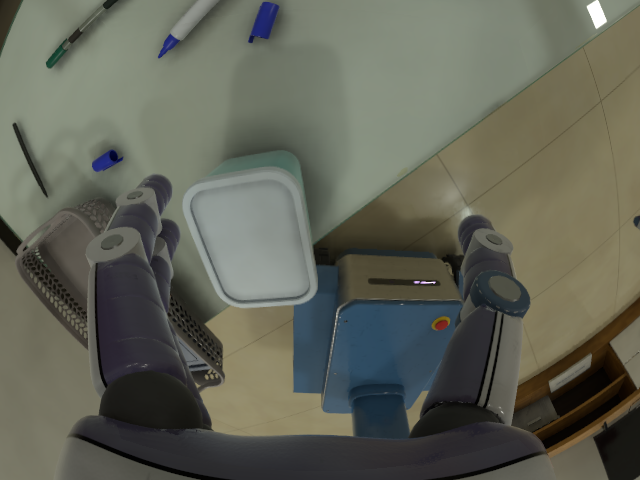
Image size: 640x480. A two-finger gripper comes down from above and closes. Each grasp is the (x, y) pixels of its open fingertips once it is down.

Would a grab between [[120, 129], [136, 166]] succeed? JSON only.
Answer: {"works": false, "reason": "misses"}

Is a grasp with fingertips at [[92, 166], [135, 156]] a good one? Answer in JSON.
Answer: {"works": true}

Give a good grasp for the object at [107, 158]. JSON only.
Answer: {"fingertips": [[105, 142], [117, 172]]}

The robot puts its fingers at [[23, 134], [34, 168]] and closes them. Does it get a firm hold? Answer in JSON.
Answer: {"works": false, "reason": "too_narrow"}

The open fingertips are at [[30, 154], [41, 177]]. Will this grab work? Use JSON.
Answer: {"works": false, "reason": "too_narrow"}

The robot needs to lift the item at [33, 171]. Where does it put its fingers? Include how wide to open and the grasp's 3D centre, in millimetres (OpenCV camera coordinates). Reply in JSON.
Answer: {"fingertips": [[22, 160], [36, 142]], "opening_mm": 55, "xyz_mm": [-414, -125, 258]}

